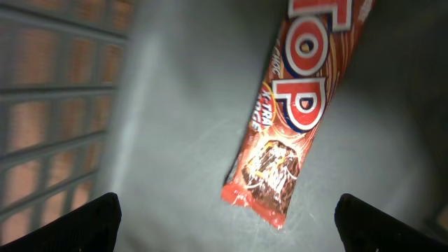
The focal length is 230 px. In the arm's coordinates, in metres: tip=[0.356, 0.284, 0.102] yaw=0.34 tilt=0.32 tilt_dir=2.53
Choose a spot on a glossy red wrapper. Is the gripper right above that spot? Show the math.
Glossy red wrapper: pixel (320, 27)
Spot straight below the gripper: (242, 155)
Offset right in the picture ~ 0.045 m
Offset up in the picture ~ 0.082 m
Picture right, in the arm's axes = (cos(yaw), sin(yaw)) = (cos(0.34), sin(0.34)) = (0.943, 0.333)
Picture up, in the arm's axes = (-sin(yaw), cos(yaw)) = (-0.333, 0.943)
Move = offset right * picture right + offset up * picture up = 0.045 * (0.943, 0.333) + 0.082 * (-0.333, 0.943) = (0.015, 0.092) m
New position = tip + move = (0.356, 0.284) + (0.015, 0.092) = (0.371, 0.376) m
Length of the move = sqrt(0.015**2 + 0.092**2) = 0.093 m
Lined up (within 0.02 m)? 0.093 >= 0.02, so no
